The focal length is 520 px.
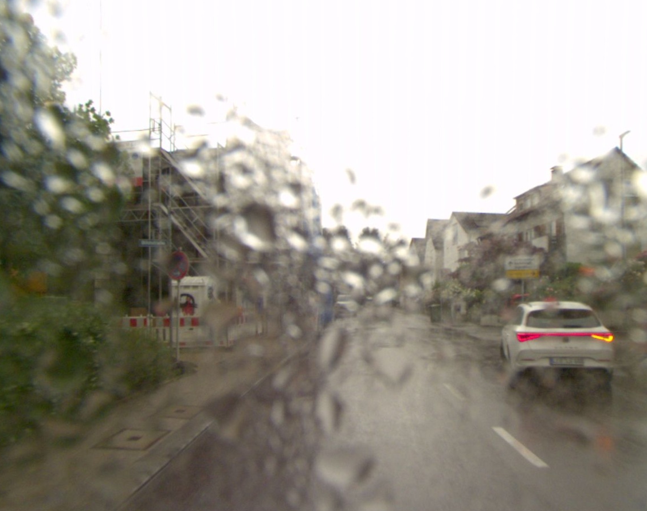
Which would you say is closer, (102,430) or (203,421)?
(102,430)

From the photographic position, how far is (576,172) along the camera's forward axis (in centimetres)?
3834

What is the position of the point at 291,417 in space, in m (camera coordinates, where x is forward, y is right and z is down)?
(7.23, -0.43, 2.31)

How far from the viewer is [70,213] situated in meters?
9.84

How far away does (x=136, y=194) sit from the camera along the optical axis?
21.4 meters

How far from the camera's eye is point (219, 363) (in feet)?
43.2

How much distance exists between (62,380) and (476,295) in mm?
27091

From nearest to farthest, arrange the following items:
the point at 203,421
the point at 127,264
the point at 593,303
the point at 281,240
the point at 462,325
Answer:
the point at 203,421, the point at 127,264, the point at 281,240, the point at 593,303, the point at 462,325

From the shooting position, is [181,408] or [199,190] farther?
[199,190]

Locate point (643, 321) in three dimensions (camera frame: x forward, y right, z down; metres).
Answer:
(21.54, 13.73, 2.84)

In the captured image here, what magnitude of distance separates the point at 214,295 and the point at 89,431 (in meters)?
10.7

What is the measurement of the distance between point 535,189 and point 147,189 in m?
28.4

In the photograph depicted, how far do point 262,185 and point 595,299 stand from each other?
1523 cm

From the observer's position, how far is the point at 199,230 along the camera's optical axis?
2070 centimetres

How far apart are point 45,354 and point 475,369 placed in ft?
28.4

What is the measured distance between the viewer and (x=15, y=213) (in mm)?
7191

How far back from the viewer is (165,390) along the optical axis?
29.6 feet

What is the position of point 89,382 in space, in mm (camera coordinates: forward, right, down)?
(6584, -2927, 1615)

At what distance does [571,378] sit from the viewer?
774 centimetres

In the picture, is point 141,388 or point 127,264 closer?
point 141,388

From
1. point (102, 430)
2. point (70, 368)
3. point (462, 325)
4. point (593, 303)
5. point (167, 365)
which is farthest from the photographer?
point (462, 325)

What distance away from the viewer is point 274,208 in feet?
66.9

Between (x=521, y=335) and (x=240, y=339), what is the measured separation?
966 cm
